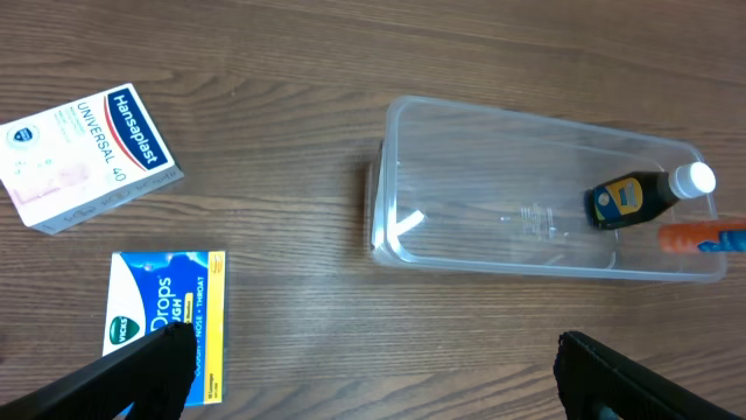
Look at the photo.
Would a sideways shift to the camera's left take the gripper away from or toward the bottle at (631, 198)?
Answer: away from
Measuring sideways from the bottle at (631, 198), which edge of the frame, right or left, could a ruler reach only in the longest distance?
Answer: left
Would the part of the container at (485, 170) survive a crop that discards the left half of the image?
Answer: yes
